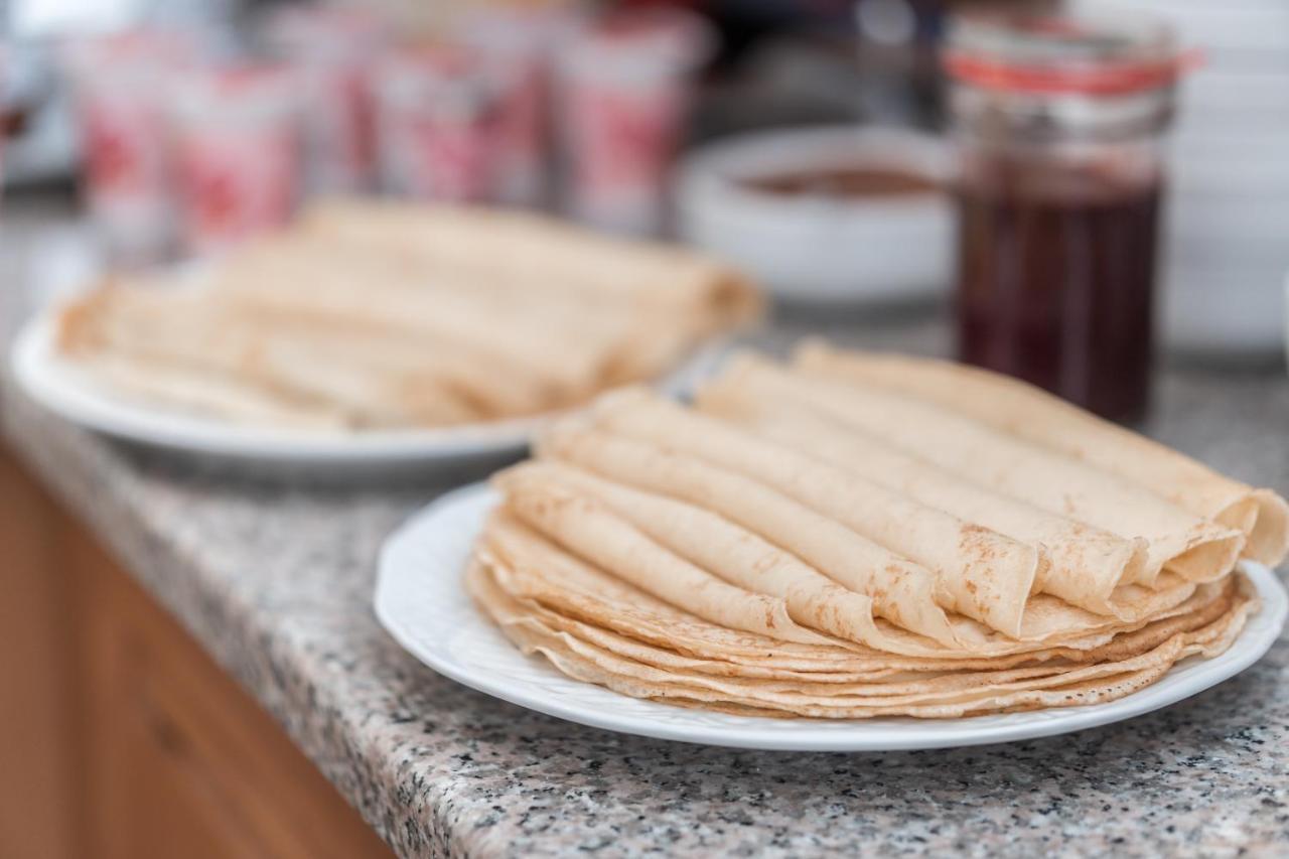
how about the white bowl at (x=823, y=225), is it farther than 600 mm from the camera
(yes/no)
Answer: Yes.
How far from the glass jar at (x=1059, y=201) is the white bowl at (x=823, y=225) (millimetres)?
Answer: 209 mm.
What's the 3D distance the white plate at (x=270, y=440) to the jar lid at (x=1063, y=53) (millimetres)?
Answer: 327 mm.
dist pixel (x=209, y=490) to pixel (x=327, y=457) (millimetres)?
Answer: 56 mm.
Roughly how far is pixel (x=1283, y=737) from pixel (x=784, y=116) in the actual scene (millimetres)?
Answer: 770 mm.
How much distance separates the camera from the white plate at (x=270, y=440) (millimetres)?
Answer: 959 mm.
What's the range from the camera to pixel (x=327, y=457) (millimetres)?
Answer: 958 mm.
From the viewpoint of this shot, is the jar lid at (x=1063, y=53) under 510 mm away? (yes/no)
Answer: No.
